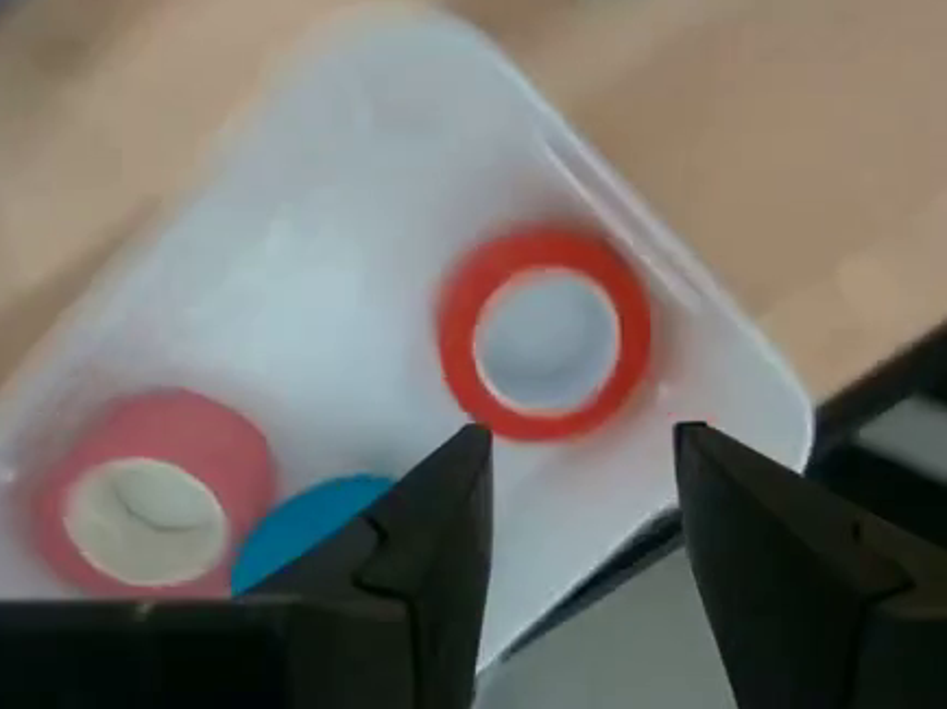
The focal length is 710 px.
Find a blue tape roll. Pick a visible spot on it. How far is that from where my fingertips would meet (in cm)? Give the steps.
Where the fingertips would meet: pixel (582, 448), depth ~ 11.0 cm
Blue tape roll: pixel (319, 511), depth ~ 21.2 cm
Forward = object depth - fingertip depth = 21.2 - 11.0 = 10.2 cm
Right of the fingertips ~ -6.9 cm
Down from the fingertips ~ 3.7 cm
Total distance = sqrt(forward**2 + right**2 + down**2) = sqrt(10.2**2 + (-6.9)**2 + 3.7**2) = 12.9 cm
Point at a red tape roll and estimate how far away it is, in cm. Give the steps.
Pixel: (542, 251)
Edge pixels: (439, 333), (651, 333)
Apparent span = 651 - 439 = 212 px
Actual span ~ 6.5 cm
Distance from the camera = focal length * actual span / apparent span = 710 * 6.5 / 212 = 21.8 cm
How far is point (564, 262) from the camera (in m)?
0.214
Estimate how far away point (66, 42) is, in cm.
18.9
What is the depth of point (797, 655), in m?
0.070
